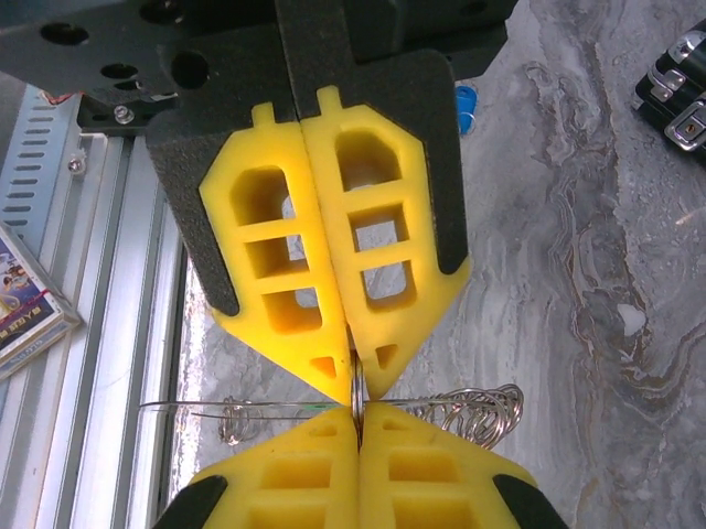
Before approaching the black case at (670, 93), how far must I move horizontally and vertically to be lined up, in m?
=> The offset is 0.227 m right and 0.053 m up.
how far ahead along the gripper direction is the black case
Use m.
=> Roughly 0.260 m ahead of the tips.
